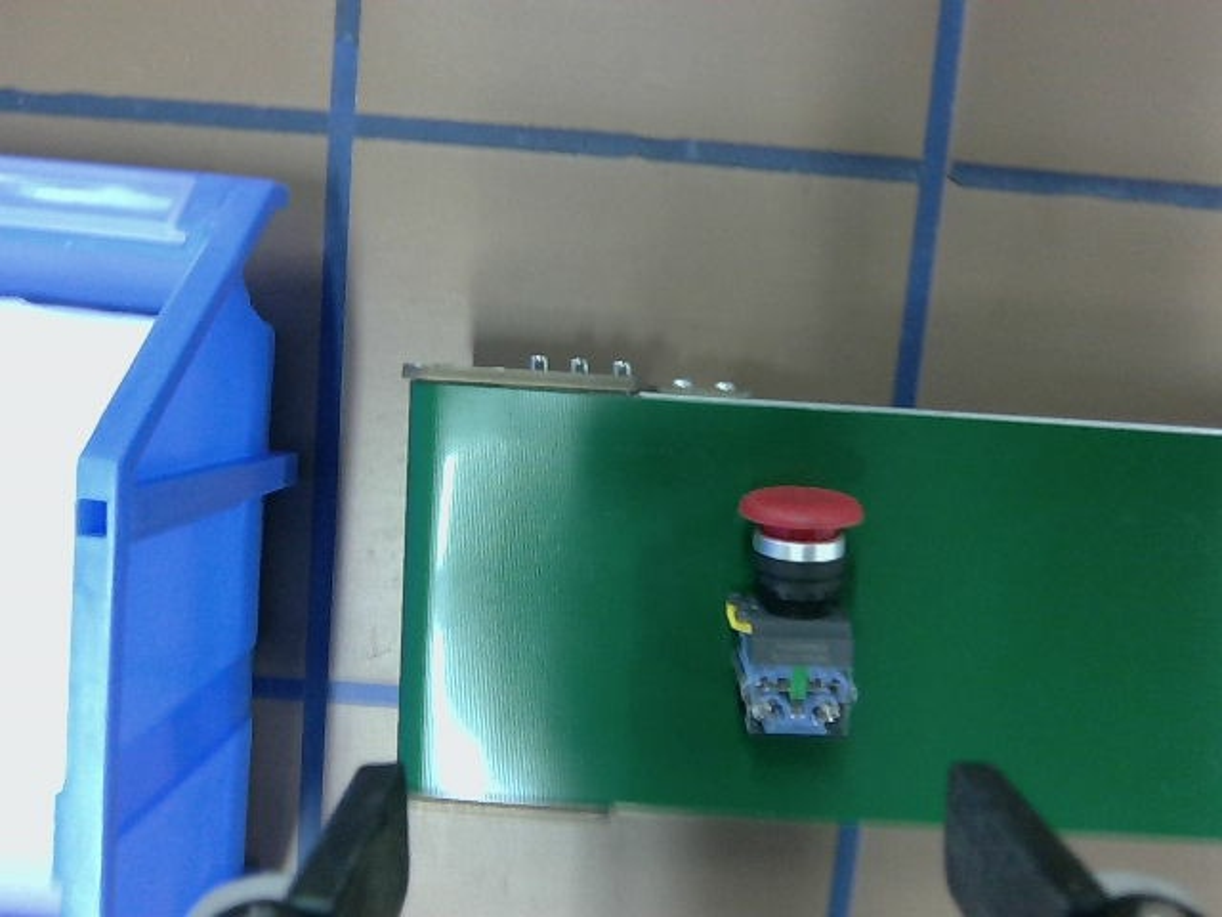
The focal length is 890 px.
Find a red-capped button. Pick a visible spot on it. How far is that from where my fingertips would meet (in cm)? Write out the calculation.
Where the fingertips would meet: at (684, 779), depth ≈ 16.0 cm
Red-capped button: at (791, 514), depth ≈ 29.0 cm
Ahead = object depth - fingertip depth = 29.0 - 16.0 = 13.0 cm
Right of the fingertips ≈ 4.5 cm
Down from the fingertips ≈ -4.0 cm
Total distance = sqrt(ahead^2 + right^2 + down^2) = sqrt(13.0^2 + 4.5^2 + (-4.0)^2) = 14.3 cm
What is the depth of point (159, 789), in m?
0.298
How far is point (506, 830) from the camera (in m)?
0.391
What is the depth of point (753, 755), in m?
0.312
